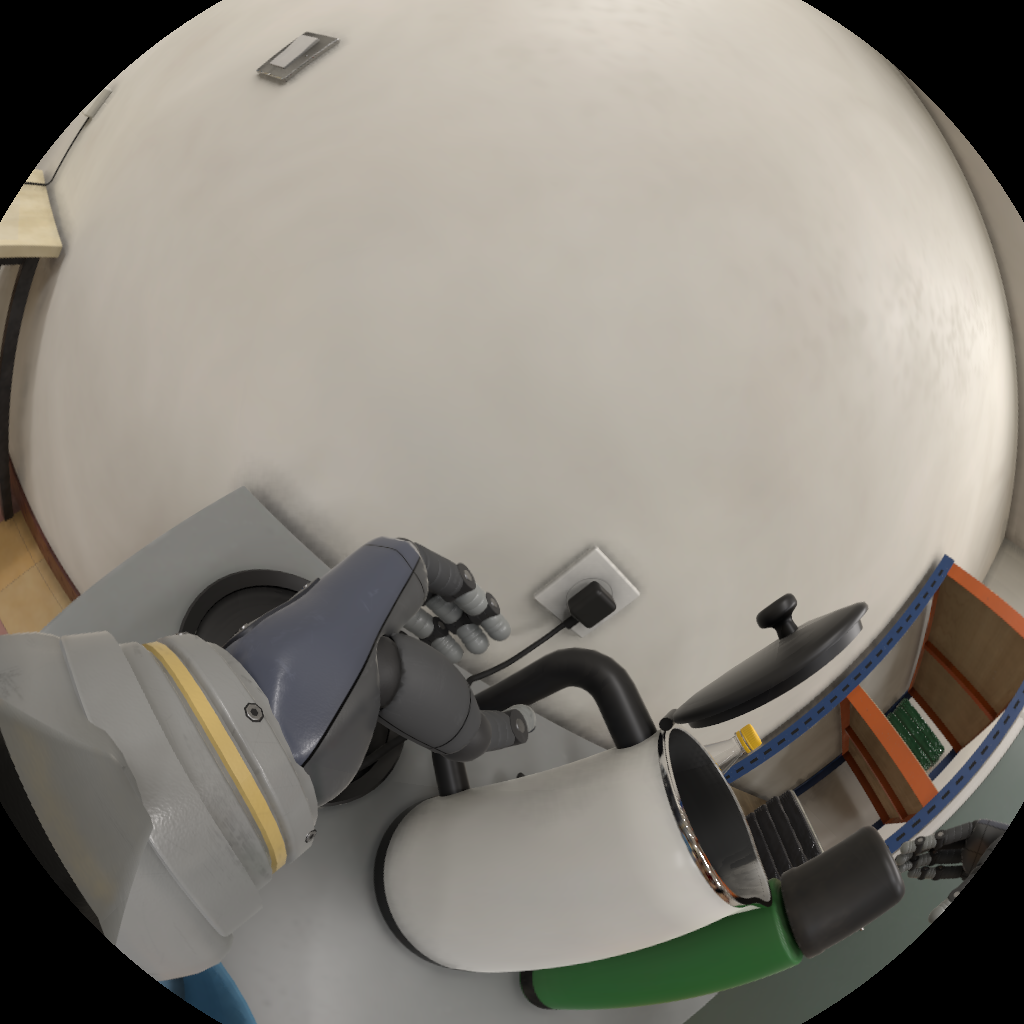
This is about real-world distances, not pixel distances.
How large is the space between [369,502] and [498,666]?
0.195 m

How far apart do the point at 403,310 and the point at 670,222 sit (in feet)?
0.842

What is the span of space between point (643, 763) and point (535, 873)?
0.072m

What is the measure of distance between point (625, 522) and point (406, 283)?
29.8 cm

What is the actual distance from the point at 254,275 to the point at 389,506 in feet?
0.919

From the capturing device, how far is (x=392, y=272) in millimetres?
242

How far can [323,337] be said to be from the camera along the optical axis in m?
0.259

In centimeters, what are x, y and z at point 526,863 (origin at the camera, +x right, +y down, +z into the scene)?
(0.7, 15.7, 10.3)

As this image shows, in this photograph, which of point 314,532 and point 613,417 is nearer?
point 613,417

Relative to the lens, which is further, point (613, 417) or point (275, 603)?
point (613, 417)

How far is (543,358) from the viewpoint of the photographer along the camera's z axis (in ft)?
0.906

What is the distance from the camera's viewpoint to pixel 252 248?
21.4cm

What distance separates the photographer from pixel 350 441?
11.67 inches

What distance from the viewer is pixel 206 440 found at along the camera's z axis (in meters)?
0.285

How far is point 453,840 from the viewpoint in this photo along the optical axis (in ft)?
0.431

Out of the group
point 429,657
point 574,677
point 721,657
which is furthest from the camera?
point 721,657

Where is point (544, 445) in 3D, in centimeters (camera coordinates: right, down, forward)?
(2.8, -5.8, 30.5)

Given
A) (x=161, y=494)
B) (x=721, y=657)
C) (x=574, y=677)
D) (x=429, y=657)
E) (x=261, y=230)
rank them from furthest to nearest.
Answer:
1. (x=721, y=657)
2. (x=161, y=494)
3. (x=261, y=230)
4. (x=574, y=677)
5. (x=429, y=657)

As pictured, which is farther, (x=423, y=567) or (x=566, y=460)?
(x=566, y=460)

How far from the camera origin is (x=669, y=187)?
0.209 m

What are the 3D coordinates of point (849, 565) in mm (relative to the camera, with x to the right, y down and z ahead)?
(538, 85, 378)

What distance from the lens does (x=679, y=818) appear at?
0.088m

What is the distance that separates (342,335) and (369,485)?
0.463 ft
